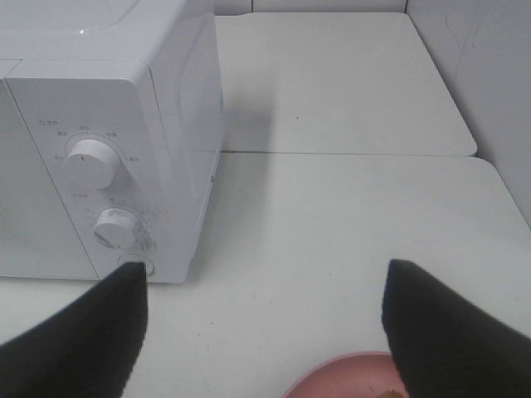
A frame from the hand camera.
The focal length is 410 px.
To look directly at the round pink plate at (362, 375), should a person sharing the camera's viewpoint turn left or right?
right
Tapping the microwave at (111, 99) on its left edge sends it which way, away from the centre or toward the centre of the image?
toward the centre
